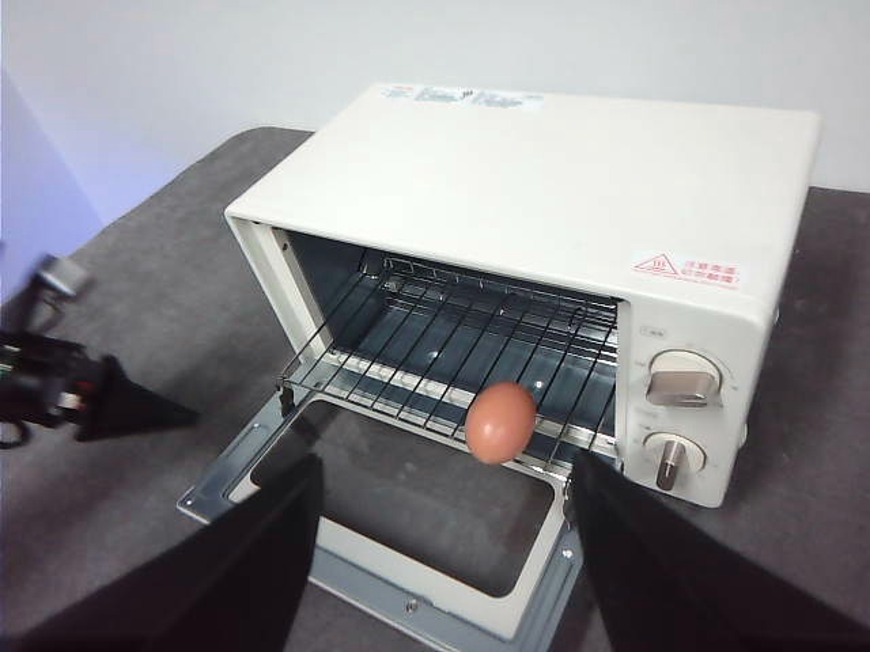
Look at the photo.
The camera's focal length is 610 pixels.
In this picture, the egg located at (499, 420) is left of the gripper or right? Right
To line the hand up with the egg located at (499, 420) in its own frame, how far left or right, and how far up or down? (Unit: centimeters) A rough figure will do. 4 cm to the right and 14 cm down
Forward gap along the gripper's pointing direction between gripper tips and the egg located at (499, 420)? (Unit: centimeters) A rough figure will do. 25 cm
